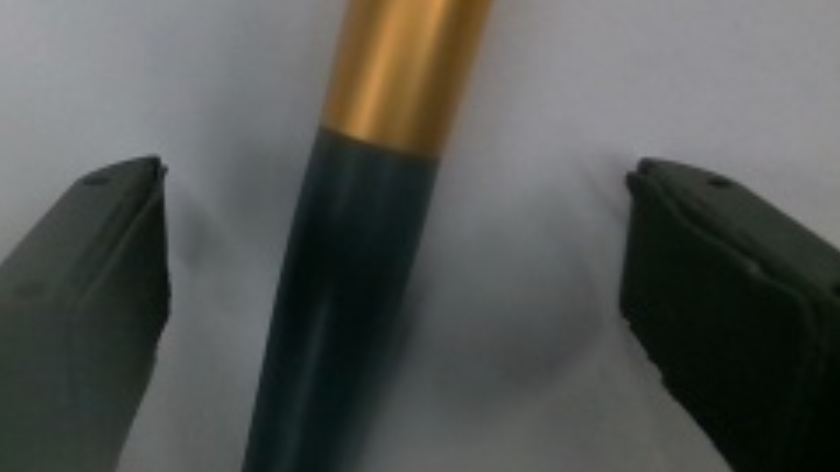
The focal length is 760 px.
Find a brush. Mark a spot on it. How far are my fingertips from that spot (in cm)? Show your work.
Where the fingertips would meet: at (387, 218), depth ≈ 11.2 cm
Brush: at (411, 89), depth ≈ 9.5 cm
Ahead = object depth - fingertip depth = 9.5 - 11.2 = -1.7 cm
Right of the fingertips ≈ 0.2 cm
Down from the fingertips ≈ -1.7 cm
Straight-line distance = √(ahead² + right² + down²) = √((-1.7)² + 0.2² + (-1.7)²) = 2.4 cm
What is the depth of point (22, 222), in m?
0.118
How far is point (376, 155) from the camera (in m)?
0.096
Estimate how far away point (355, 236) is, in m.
0.097
